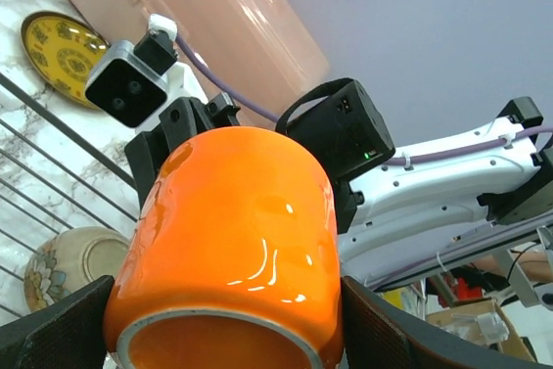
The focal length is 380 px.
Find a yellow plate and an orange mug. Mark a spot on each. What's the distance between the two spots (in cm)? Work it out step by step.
Yellow plate: pixel (65, 48), depth ≈ 52.0 cm
Orange mug: pixel (253, 307), depth ≈ 10.7 cm
Gap in the image plane ≈ 37.1 cm
Depth gap = 52.0 − 10.7 = 41.3 cm
Straight-line distance = √(gap in the image plane² + depth gap²) = √(37.1² + 41.3²) = 55.5 cm
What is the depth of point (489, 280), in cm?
133.0
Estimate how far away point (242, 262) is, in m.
0.113
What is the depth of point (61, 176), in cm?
44.2
